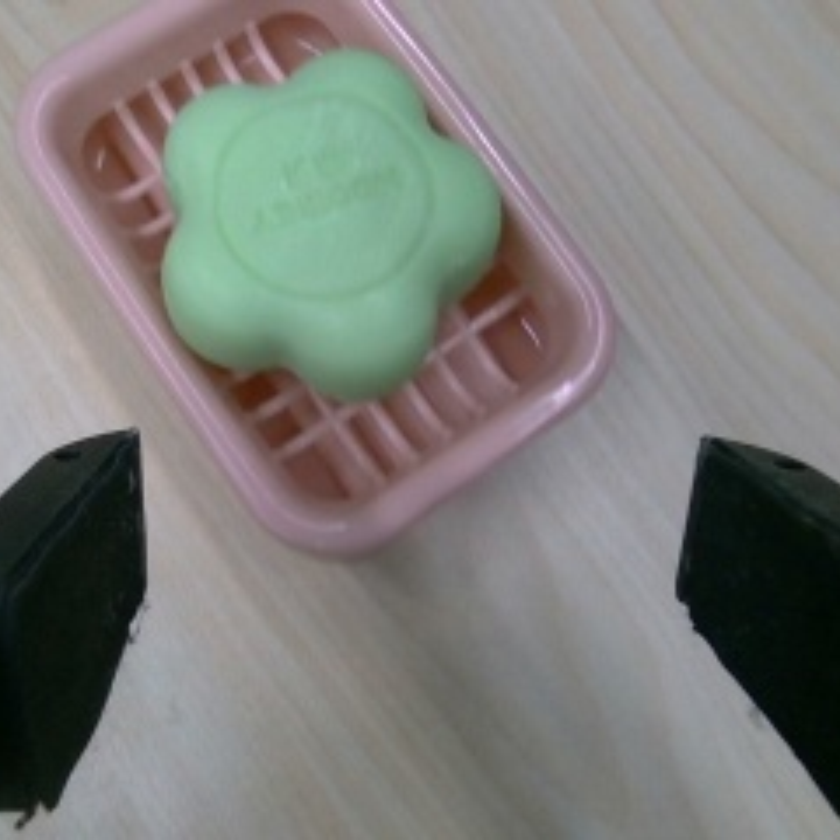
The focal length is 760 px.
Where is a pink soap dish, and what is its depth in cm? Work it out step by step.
Pixel: (341, 467)
Endpoints: (148, 350), (479, 116)
Size in the image = sqrt((479 - 148)**2 + (350 - 116)**2) = 405 px
Real size ~ 8.5 cm
Distance = focal length * real size / size in the image = 760 * 8.5 / 405 = 16.0 cm
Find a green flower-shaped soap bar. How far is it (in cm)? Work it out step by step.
Pixel: (337, 204)
Endpoints: (332, 54), (332, 393)
Size in the image = 393 - 54 = 339 px
Real size ~ 6.3 cm
Distance = focal length * real size / size in the image = 760 * 6.3 / 339 = 14.1 cm
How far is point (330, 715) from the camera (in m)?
0.17
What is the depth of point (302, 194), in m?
0.14
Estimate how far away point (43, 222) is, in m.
0.19
